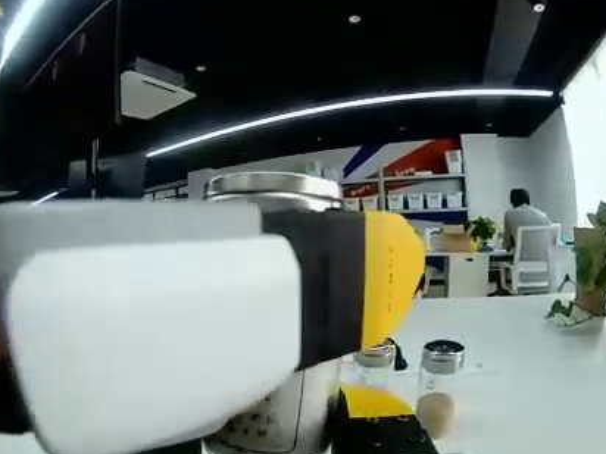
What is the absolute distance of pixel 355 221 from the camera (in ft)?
0.173

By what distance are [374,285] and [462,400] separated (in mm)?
476

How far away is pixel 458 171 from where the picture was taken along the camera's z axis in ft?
14.743

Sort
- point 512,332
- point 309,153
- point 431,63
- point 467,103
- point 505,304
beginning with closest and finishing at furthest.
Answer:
point 512,332, point 505,304, point 431,63, point 467,103, point 309,153

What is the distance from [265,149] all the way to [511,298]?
206.70 inches

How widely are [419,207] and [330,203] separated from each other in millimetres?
5015

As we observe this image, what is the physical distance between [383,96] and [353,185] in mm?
1942

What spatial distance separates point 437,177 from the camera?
4.634 metres

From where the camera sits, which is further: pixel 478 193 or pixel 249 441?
pixel 478 193

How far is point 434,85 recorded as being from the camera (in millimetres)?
3523

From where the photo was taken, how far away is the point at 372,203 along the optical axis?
5.095 meters

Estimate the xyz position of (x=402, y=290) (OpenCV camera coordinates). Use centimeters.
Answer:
(2.2, 1.4, 6.5)

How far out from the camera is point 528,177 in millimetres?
4012

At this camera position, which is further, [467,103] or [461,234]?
[467,103]

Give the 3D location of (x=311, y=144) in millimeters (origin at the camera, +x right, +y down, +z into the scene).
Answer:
(169, -1530, 5633)

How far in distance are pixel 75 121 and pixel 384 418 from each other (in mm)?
754

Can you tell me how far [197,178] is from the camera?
18.466 feet

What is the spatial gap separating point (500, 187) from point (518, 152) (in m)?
0.725

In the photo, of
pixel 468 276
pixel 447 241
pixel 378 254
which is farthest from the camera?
pixel 447 241

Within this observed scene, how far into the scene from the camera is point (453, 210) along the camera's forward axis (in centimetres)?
448.3

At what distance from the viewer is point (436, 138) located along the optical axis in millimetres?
4720

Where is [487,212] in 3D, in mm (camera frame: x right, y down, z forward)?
(2924, -275, 4274)

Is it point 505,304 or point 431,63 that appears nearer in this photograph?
point 505,304
